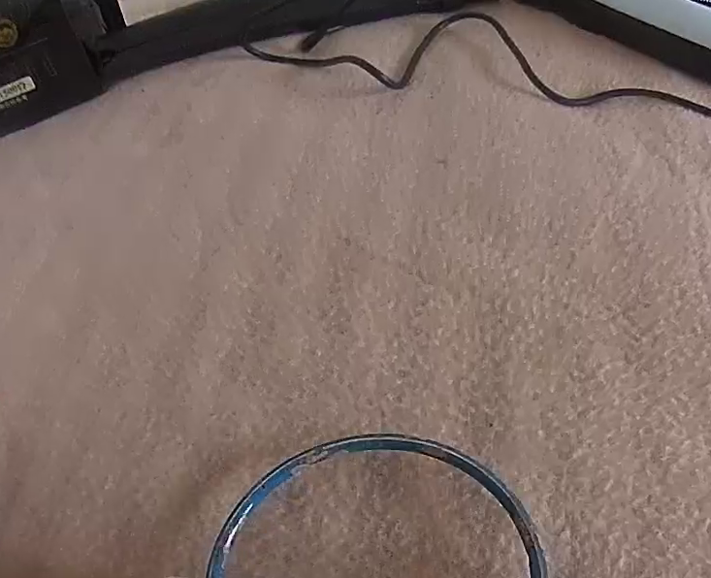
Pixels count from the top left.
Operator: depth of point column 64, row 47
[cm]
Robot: 26 centimeters
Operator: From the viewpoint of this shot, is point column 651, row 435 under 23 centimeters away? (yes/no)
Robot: yes
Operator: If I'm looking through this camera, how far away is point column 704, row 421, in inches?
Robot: 5 inches
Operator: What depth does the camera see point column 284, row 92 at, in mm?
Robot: 251 millimeters
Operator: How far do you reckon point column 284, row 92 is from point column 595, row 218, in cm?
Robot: 14 centimeters
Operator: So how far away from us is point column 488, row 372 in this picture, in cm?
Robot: 15 centimeters
